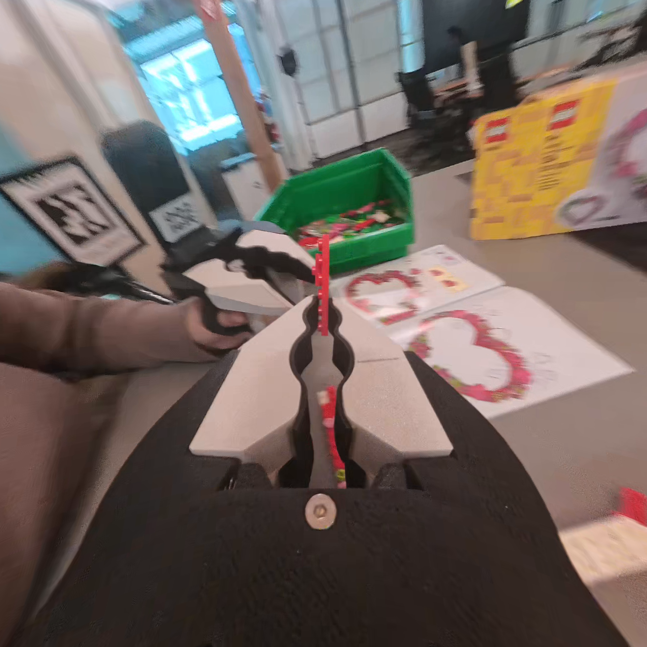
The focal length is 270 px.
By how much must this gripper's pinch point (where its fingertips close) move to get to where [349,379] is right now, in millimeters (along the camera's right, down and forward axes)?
(9, 31, -69)

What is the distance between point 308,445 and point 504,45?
2524 millimetres

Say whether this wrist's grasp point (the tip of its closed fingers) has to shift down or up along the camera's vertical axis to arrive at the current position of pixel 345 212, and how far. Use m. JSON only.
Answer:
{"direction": "up", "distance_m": 0.231}

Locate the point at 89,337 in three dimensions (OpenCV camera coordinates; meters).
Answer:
(-0.286, 0.017, 0.331)

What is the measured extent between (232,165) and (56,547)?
159.08 inches

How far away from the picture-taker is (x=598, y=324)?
8.52 inches

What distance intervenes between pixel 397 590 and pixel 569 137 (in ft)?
1.287

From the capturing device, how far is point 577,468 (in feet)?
0.501

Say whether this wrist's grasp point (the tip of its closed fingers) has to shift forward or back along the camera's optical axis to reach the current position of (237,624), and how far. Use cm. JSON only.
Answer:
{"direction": "back", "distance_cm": 11.5}

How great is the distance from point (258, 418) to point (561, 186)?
0.392 metres

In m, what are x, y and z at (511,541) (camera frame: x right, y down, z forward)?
(0.034, 0.040, 0.049)

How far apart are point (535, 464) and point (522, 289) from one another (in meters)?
0.178

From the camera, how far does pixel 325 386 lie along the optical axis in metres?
0.252

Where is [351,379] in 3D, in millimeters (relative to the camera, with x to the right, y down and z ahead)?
(9, 17, 84)

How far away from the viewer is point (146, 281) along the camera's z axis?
2.529m

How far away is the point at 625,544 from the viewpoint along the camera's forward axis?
4.69 inches

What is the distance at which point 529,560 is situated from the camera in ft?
0.154

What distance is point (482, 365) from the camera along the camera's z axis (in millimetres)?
218

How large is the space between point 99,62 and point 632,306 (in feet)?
13.638

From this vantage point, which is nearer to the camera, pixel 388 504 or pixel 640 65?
pixel 388 504

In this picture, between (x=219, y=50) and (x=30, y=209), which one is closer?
(x=30, y=209)

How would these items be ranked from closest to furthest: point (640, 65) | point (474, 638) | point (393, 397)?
point (474, 638), point (393, 397), point (640, 65)

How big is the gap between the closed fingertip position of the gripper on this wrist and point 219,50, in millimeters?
3080

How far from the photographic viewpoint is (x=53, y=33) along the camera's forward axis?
211.3 cm

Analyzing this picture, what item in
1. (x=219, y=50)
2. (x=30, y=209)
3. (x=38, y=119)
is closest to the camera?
(x=30, y=209)

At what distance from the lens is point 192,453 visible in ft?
0.211
